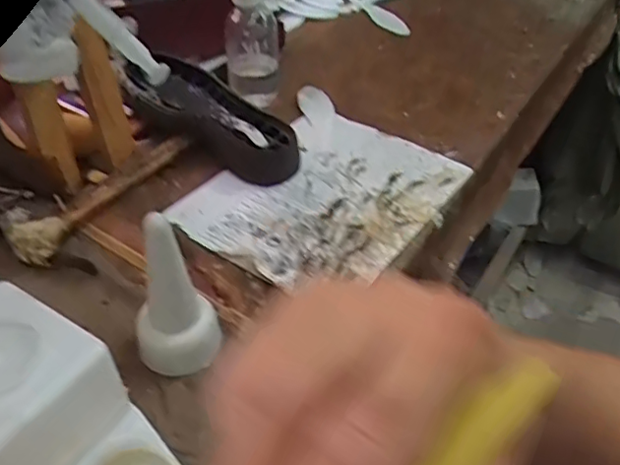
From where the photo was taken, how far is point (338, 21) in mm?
1076

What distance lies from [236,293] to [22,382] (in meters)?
0.234

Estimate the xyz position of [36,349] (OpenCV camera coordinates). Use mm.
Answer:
(-176, 75, 374)

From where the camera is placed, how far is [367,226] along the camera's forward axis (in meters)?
0.629

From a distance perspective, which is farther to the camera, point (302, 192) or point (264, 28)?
point (264, 28)

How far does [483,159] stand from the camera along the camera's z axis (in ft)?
2.391

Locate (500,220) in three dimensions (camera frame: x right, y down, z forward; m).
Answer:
(0.443, -0.029, 1.348)

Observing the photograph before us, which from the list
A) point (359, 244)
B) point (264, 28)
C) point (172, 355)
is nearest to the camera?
point (172, 355)

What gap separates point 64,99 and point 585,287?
1262 millimetres

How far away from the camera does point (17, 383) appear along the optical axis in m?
0.356

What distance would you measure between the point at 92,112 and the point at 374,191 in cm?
32.7

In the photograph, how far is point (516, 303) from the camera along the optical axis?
1372 mm

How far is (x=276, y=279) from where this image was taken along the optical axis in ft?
1.872

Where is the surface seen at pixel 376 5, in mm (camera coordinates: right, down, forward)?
(130, -443, 1133)

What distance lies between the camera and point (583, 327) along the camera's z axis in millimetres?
1390

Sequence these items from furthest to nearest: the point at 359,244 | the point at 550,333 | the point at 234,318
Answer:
1. the point at 550,333
2. the point at 359,244
3. the point at 234,318

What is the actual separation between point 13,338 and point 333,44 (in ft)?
2.764

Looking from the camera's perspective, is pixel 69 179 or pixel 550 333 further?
pixel 550 333

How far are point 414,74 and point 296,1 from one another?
298 mm

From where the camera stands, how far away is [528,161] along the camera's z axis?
4.111 feet

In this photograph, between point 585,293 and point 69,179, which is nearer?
point 69,179

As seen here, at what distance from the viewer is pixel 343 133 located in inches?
29.80

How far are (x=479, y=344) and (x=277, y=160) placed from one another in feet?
1.798
